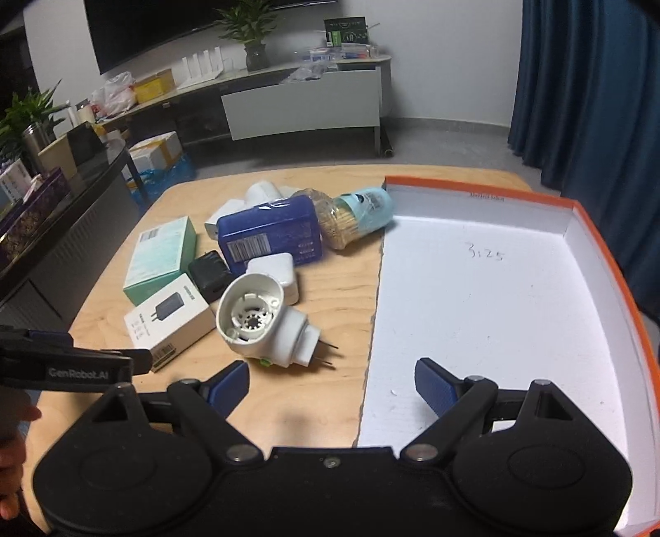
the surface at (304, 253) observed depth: 0.285 metres
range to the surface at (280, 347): 0.189 metres
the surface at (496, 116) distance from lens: 1.338 metres
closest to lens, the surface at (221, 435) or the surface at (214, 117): The surface at (221, 435)
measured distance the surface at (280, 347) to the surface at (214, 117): 1.389 metres
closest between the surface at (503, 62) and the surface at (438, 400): The surface at (438, 400)
